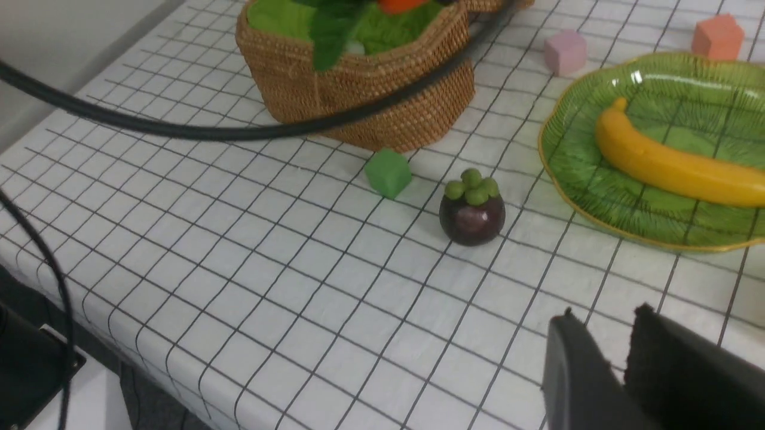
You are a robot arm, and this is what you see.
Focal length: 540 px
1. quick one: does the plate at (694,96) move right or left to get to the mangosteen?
left
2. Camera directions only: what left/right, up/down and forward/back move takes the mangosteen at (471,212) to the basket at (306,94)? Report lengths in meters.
0.172 to the left, 0.140 up, 0.131 forward
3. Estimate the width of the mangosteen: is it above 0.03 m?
Yes
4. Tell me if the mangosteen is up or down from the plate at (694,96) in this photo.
down
